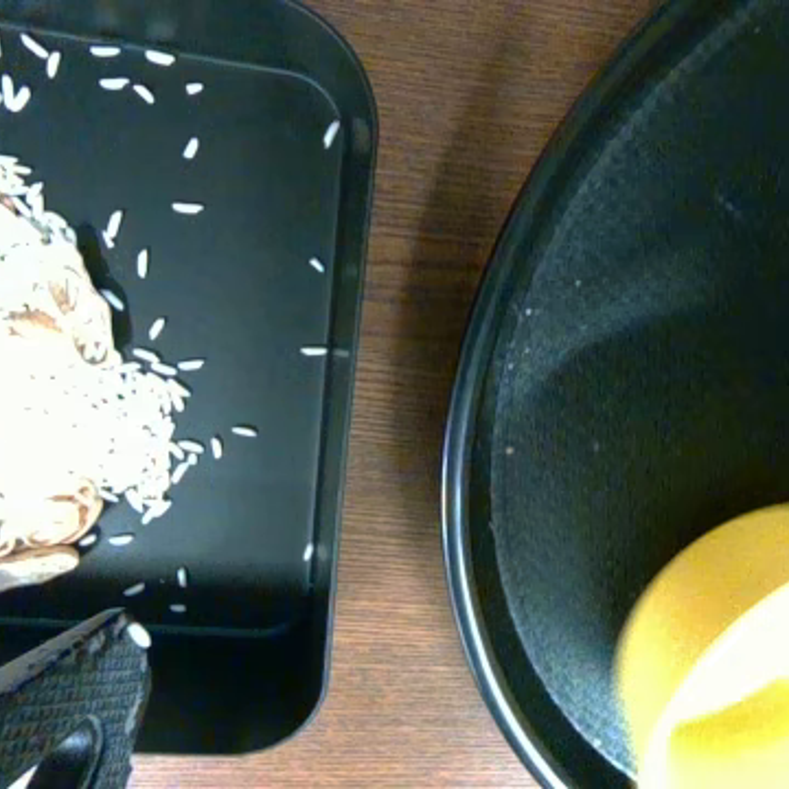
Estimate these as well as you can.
the shallow black rectangular tray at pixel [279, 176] target offset from the jaw tips - 5.7 centimeters left / 4.2 centimeters up / 12.3 centimeters forward
